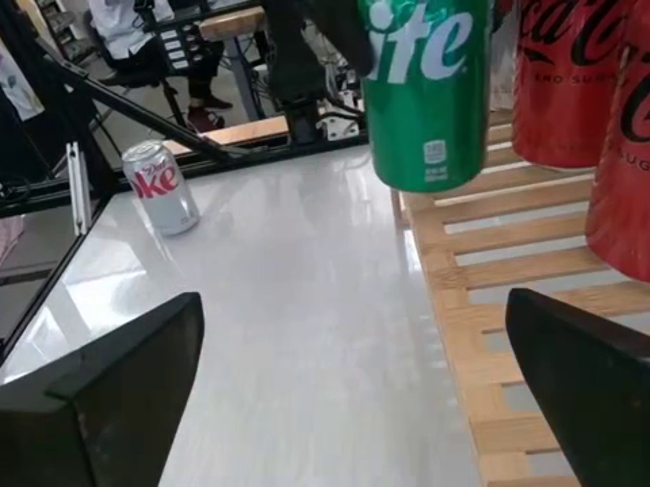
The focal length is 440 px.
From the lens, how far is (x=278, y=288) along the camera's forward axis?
0.501m

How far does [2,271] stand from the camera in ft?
7.881

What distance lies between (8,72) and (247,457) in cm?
350.0

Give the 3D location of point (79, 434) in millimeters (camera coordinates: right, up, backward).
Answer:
(-34, -27, -60)

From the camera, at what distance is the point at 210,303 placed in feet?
1.661

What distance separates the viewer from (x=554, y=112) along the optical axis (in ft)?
0.812

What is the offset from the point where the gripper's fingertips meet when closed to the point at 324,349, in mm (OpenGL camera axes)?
(-9, -84, -312)

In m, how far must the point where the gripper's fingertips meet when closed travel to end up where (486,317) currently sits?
0.115

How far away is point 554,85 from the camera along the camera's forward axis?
239 mm

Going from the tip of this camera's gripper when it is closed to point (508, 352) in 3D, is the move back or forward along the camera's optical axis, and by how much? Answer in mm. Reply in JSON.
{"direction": "forward", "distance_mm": 77}

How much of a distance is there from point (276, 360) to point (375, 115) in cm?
27.4

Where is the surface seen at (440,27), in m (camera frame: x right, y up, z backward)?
(0.050, 0.093, -0.188)

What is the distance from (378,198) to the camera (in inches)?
23.56

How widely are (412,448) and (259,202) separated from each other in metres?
0.423

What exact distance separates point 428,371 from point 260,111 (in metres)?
2.191

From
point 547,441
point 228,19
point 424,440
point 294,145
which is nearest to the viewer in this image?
point 547,441

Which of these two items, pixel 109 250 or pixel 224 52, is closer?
pixel 109 250

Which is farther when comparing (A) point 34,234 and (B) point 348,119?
(A) point 34,234

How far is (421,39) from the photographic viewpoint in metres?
0.191

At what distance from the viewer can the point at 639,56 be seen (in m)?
0.151

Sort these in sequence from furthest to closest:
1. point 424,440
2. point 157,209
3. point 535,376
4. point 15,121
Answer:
point 15,121 → point 157,209 → point 424,440 → point 535,376

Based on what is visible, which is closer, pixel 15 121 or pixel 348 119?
pixel 348 119

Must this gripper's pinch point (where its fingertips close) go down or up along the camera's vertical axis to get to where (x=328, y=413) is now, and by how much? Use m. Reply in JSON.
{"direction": "down", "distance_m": 0.125}

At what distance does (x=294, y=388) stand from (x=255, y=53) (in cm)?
221.0

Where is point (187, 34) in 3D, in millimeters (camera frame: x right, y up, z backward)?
(-653, 993, -2057)

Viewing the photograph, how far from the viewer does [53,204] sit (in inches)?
30.83

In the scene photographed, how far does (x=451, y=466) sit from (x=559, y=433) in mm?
264
